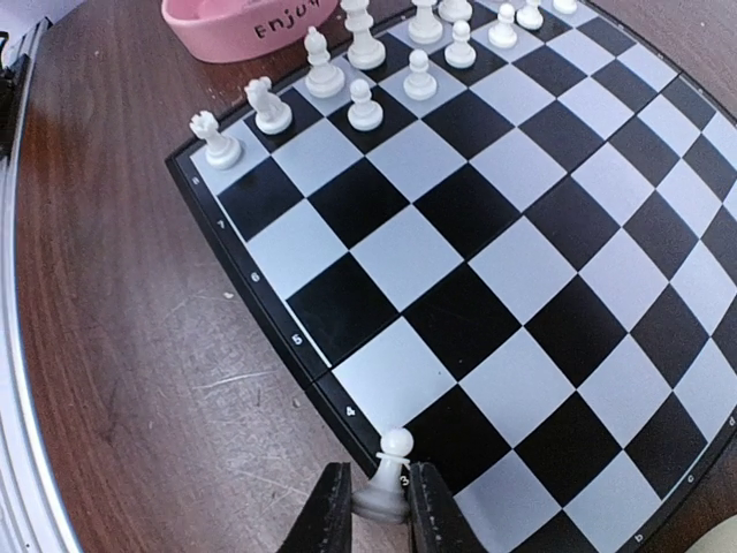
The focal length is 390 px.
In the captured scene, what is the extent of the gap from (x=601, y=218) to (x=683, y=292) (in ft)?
0.161

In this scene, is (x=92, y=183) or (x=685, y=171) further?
(x=92, y=183)

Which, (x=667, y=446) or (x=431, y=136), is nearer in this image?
(x=667, y=446)

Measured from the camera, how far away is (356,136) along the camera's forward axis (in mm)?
169

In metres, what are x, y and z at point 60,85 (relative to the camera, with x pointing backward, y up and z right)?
(-0.260, 0.179, -0.301)

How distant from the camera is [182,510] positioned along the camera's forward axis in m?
0.140

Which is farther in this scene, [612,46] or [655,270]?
[612,46]

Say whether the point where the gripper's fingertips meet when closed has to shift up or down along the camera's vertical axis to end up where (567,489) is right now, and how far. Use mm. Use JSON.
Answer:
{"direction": "down", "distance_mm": 23}

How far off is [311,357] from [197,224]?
0.272ft

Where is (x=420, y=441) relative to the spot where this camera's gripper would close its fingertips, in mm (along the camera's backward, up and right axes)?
(-35, -4, 15)

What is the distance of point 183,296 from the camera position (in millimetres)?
172

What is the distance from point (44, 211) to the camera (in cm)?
20.8

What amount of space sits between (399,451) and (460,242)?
84 millimetres

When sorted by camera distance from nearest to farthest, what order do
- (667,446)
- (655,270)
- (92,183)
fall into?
(667,446) < (655,270) < (92,183)

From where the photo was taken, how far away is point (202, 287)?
0.173 metres

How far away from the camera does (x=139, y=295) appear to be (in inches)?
6.92

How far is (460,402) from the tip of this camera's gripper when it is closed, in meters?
0.048

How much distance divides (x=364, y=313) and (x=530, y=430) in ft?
0.243

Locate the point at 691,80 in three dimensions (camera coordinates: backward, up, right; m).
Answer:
(-0.164, 0.118, 0.194)

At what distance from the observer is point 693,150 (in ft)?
0.487

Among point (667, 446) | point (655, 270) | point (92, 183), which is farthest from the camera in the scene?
point (92, 183)

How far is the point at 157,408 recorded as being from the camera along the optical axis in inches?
6.15

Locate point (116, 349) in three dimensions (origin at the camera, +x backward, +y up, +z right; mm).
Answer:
(-168, -39, -132)

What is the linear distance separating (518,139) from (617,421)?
0.124 metres

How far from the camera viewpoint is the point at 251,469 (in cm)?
14.4

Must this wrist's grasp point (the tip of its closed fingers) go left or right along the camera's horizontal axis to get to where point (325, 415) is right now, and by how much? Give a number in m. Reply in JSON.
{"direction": "left", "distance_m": 0.019}

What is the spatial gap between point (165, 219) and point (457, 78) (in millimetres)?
168
